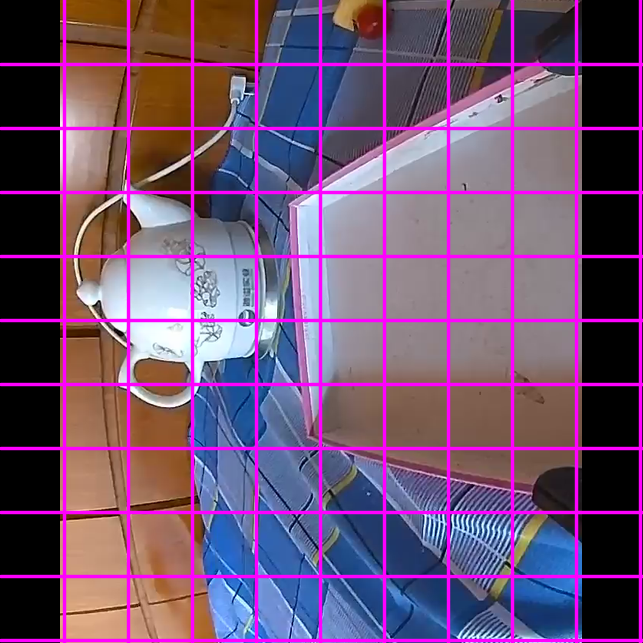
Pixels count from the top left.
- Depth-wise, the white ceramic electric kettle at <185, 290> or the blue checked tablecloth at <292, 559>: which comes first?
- In this photo, of the white ceramic electric kettle at <185, 290> and the blue checked tablecloth at <292, 559>, the one closer to the camera is the white ceramic electric kettle.
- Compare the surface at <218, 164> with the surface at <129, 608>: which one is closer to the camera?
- Of the surface at <218, 164> and the surface at <129, 608>, nearest the camera position is the surface at <218, 164>.
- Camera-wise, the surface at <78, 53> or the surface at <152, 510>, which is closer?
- In the comparison between the surface at <78, 53> and the surface at <152, 510>, the closer to the camera is the surface at <78, 53>.
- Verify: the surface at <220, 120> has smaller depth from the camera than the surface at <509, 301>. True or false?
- false
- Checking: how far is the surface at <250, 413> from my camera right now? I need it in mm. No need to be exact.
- The distance from the camera to the surface at <250, 413> is 536 mm.
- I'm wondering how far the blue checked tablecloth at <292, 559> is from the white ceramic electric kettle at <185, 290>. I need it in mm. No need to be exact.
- The direct distance between the white ceramic electric kettle at <185, 290> and the blue checked tablecloth at <292, 559> works out to 324 mm.
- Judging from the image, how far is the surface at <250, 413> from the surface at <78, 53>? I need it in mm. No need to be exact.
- As the crow flies, the surface at <250, 413> to the surface at <78, 53> is 467 mm.
